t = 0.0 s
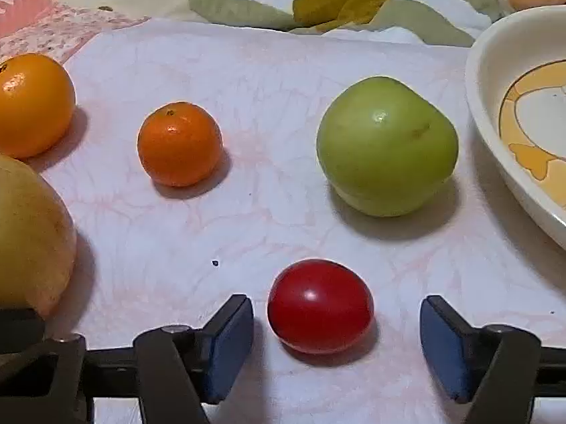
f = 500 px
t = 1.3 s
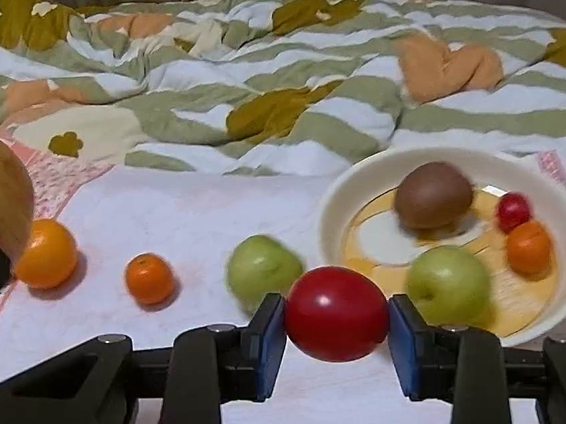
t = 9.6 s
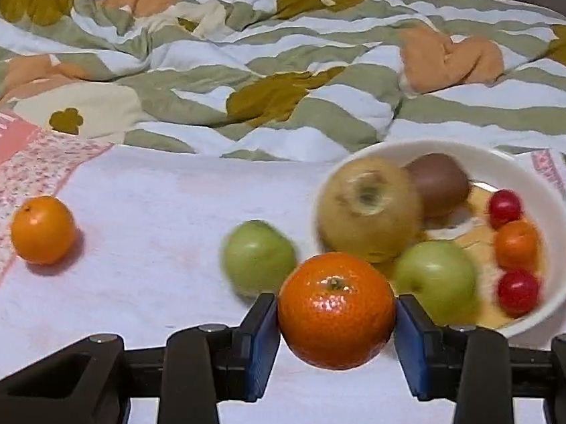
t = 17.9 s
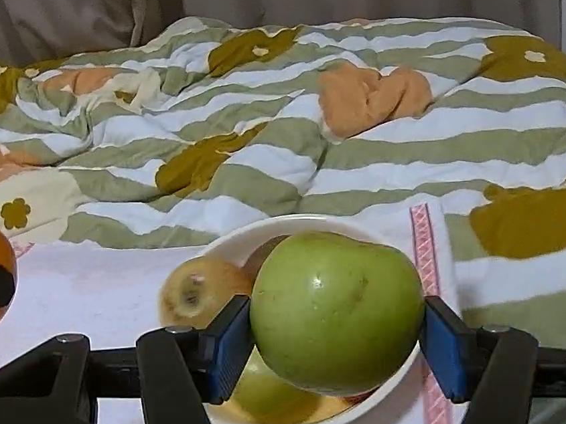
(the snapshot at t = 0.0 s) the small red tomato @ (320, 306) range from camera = 13.2 cm
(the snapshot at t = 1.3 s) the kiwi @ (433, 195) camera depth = 36.4 cm
